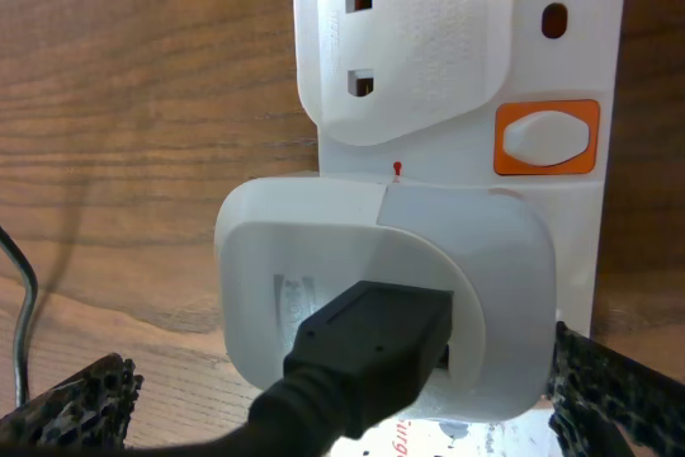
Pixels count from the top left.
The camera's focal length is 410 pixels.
In the wrist view, how should the gripper be shifted to sit in line with the white adapter at 456,88? Answer: 3 centimetres to the right; 6 centimetres up
Ignoring left-right and up-down, how far ahead of the fingers along the tool axis is the white adapter at 456,88? Answer: about 2 centimetres
